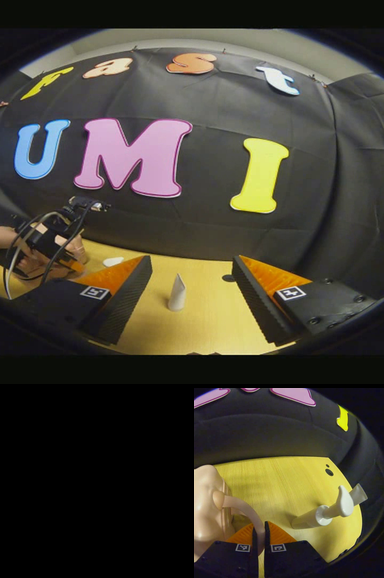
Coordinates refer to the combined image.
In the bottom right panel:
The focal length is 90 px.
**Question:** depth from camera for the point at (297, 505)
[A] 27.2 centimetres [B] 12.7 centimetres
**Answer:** [A]

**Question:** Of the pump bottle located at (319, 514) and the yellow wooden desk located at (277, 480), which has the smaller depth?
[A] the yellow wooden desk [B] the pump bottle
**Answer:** [B]

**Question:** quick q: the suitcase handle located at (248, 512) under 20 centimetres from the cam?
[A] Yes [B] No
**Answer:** [A]

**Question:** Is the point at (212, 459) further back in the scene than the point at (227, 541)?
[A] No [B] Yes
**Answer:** [B]

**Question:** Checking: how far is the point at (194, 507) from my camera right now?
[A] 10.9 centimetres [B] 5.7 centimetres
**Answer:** [B]

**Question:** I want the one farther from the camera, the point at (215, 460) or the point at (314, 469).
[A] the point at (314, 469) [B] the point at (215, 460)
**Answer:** [A]

